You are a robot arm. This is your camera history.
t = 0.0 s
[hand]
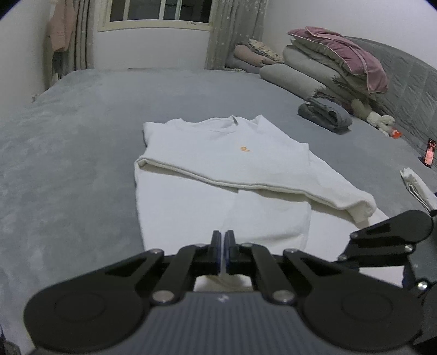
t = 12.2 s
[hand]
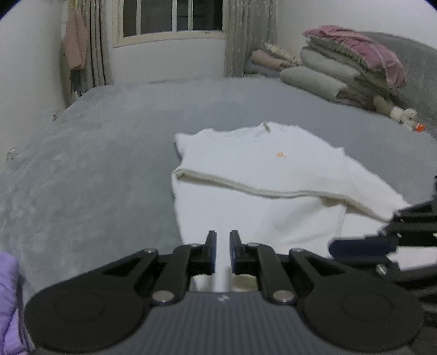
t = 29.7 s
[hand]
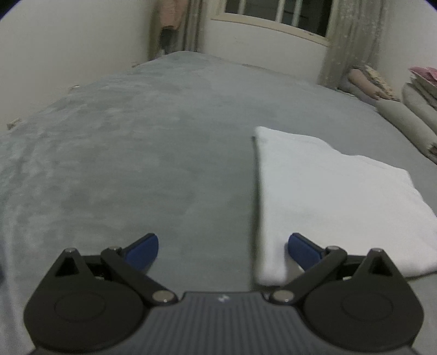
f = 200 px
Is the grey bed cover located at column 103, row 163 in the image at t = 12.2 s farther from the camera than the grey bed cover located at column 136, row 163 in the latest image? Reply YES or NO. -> YES
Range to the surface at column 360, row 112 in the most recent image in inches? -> 30.7 in
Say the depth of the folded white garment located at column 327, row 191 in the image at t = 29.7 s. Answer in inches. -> 8.1 in
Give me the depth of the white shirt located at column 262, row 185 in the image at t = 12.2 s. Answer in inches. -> 11.1 in
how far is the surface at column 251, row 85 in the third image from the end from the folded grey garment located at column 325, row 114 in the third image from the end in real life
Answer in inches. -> 21.5 in
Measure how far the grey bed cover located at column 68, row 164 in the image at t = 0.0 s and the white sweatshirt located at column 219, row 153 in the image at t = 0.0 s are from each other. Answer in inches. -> 10.4 in
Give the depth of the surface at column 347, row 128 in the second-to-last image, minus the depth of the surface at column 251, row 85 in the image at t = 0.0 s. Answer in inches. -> -17.0 in
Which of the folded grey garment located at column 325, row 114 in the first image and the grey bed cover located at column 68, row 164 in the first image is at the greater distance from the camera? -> the folded grey garment
